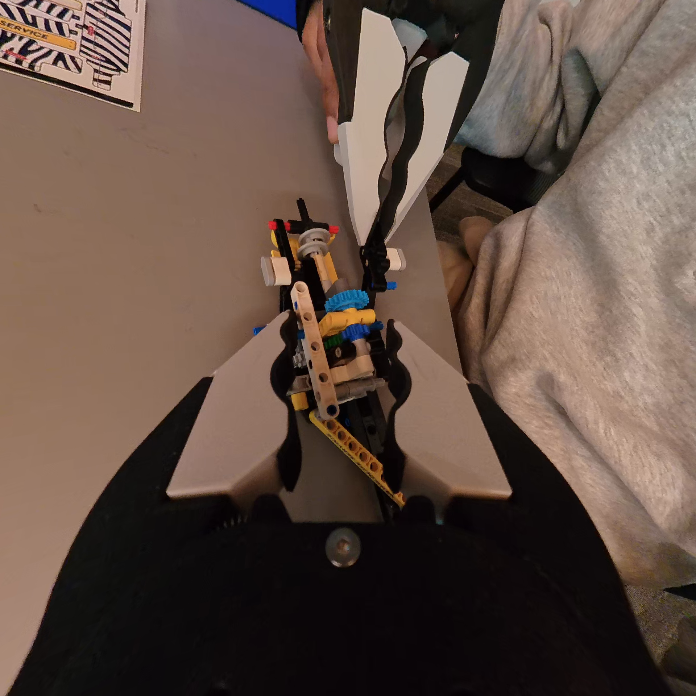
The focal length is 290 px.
> So how far is pixel [95, 71] from pixel [177, 183] (millimeters)?
83
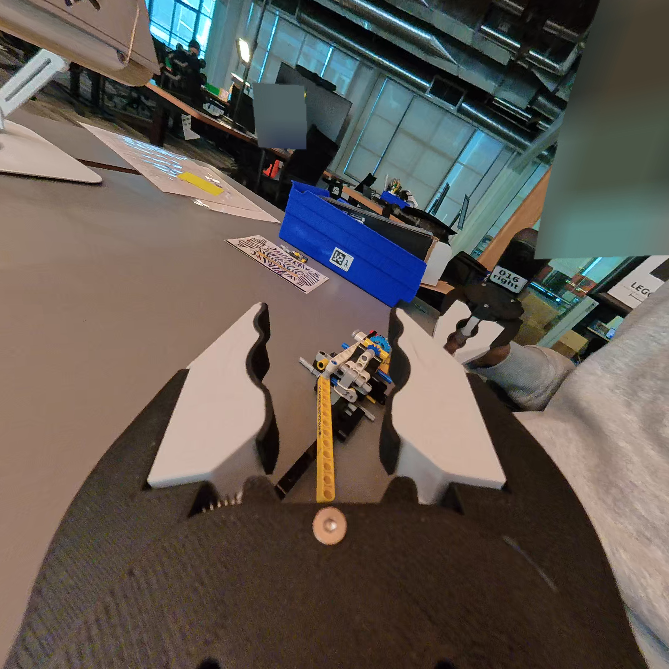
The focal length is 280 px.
> So how far is pixel [660, 535] from pixel [462, 481] (millimeters)?
222
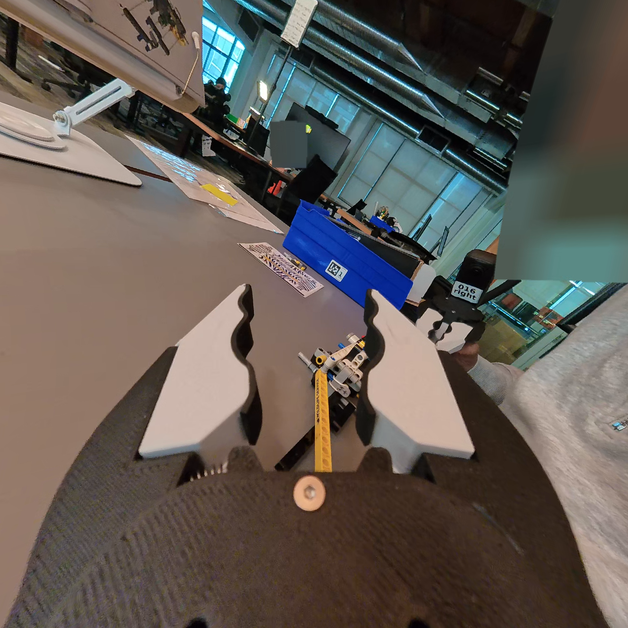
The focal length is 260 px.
> So how far is pixel [21, 558] from pixel [181, 264] (millimeters)?
251
